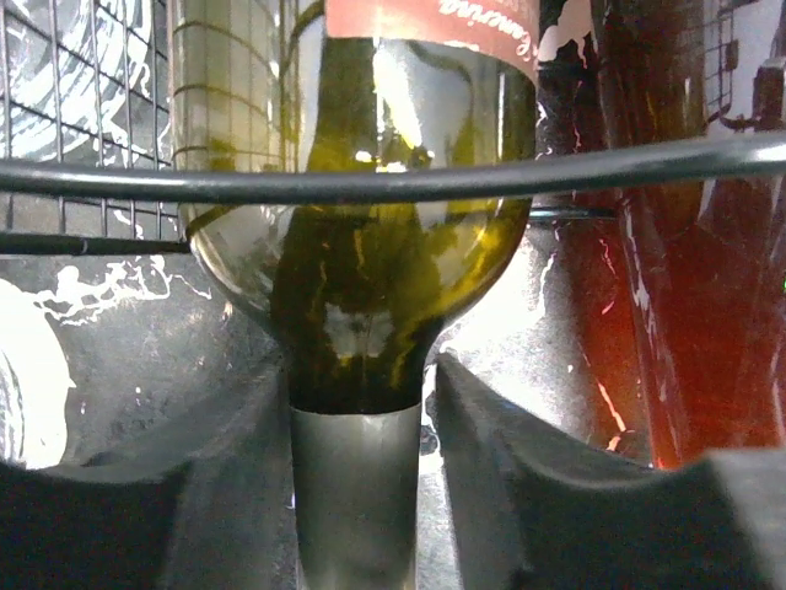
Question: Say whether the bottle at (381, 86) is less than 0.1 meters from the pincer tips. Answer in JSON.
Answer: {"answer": true}

